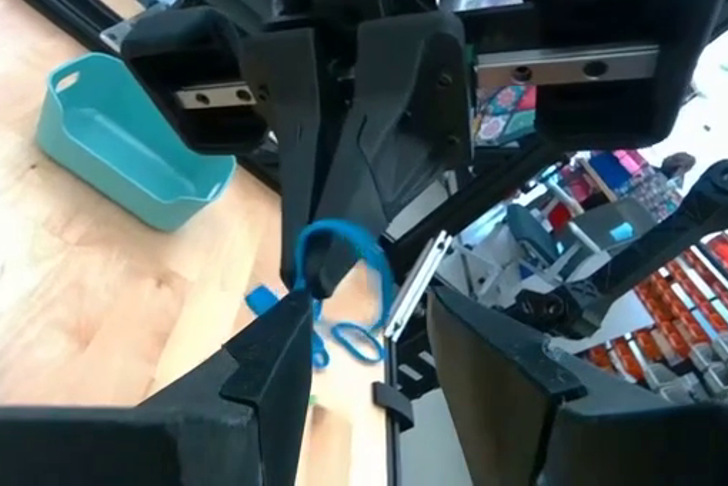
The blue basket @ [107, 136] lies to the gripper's left.
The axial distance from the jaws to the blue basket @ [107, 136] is 33.5 centimeters.
